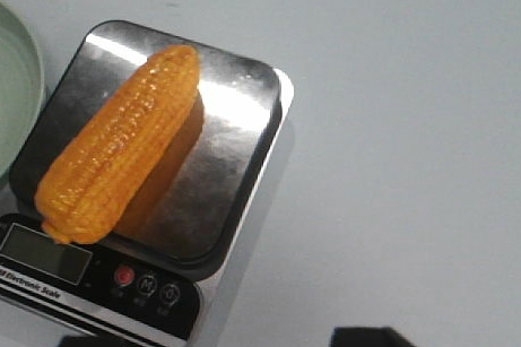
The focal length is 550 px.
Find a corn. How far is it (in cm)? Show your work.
Pixel: (86, 189)
Edges: (53, 239), (184, 45)
Size in pixels = √((184 − 53)² + (239 − 45)²) = 234 px
Physical size ≈ 13.5 cm
Depth = focal length × physical size ÷ size in pixels = 550 × 13.5 ÷ 234 = 31.7 cm
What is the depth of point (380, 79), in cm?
39.1
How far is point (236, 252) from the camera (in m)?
0.350
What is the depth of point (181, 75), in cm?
31.7
